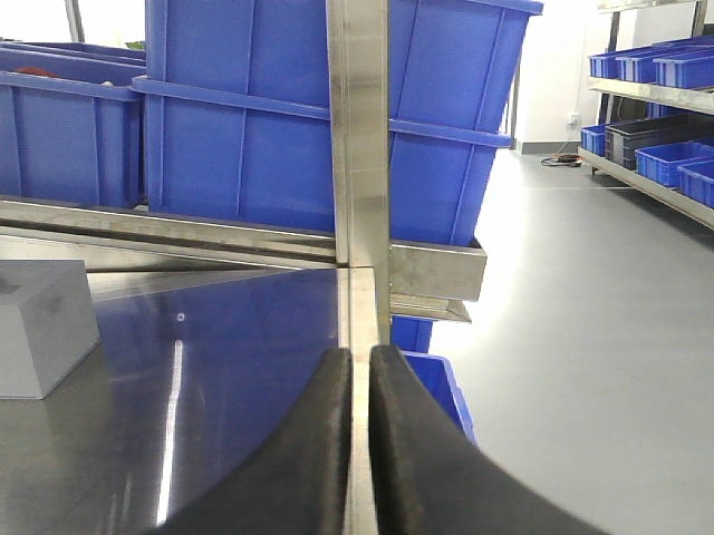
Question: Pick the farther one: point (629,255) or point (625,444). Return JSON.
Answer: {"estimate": "point (629,255)"}

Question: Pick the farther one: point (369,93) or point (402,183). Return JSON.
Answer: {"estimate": "point (402,183)"}

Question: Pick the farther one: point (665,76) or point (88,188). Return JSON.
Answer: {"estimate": "point (665,76)"}

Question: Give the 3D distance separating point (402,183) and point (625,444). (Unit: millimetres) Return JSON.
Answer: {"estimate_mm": 1163}

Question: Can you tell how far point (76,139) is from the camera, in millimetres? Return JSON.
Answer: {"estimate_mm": 716}

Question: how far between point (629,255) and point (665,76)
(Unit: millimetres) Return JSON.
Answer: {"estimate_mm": 1203}

